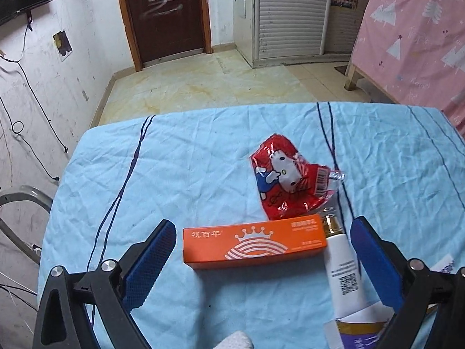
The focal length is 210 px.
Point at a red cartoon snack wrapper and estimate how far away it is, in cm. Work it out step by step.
Pixel: (291, 186)
Edge pixels: (256, 183), (320, 165)
Size in the image = √((320 - 256)² + (183 - 165)²) = 66 px
True size ≈ 4.8 cm
Depth = focal length · true size / size in the image = 210 · 4.8 / 66 = 15.3 cm
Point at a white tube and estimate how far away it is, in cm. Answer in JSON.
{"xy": [339, 256], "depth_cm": 12.6}
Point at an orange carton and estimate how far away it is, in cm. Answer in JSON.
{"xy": [259, 243], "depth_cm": 12.2}
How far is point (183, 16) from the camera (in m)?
1.714
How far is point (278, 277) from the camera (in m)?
0.129
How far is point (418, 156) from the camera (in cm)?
20.4
